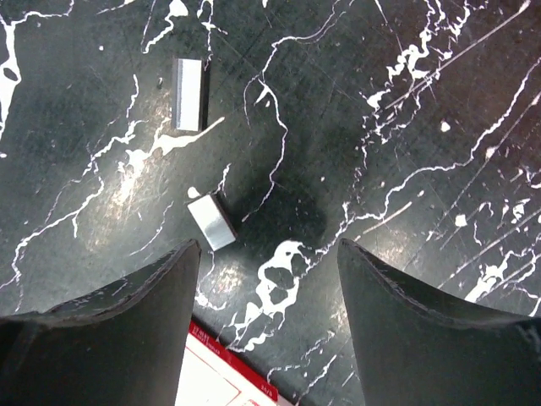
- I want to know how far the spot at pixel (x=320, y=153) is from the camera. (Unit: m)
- ~0.160 metres.
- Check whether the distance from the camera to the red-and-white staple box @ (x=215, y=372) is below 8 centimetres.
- No.
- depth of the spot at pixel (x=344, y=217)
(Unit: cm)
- ~16.7 centimetres.
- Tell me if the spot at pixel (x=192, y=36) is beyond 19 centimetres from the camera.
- No.
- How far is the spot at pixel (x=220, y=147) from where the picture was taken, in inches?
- ~6.2 inches.
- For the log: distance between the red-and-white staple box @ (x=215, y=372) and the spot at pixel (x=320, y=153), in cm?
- ~12.5 centimetres.
